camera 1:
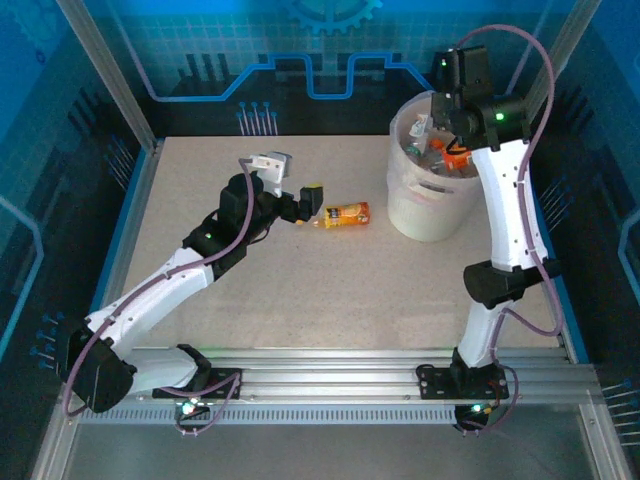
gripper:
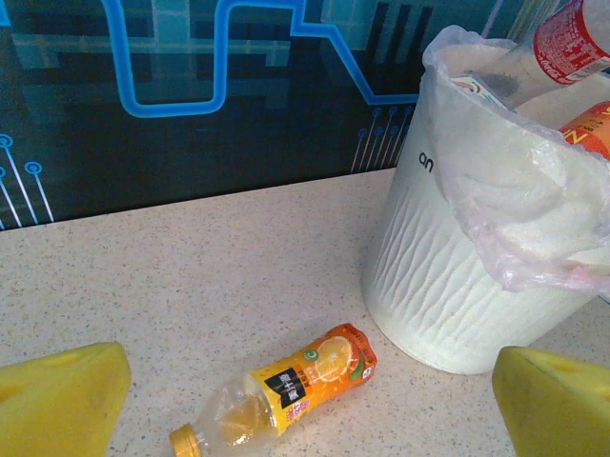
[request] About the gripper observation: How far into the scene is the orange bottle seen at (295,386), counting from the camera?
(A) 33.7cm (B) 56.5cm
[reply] (A)
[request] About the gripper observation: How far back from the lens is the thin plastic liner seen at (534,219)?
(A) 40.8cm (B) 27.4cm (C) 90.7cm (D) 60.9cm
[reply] (B)
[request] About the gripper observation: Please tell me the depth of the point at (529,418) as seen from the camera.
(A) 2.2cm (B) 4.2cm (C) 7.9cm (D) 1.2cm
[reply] (C)
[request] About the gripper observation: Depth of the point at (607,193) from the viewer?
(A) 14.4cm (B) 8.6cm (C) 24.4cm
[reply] (C)
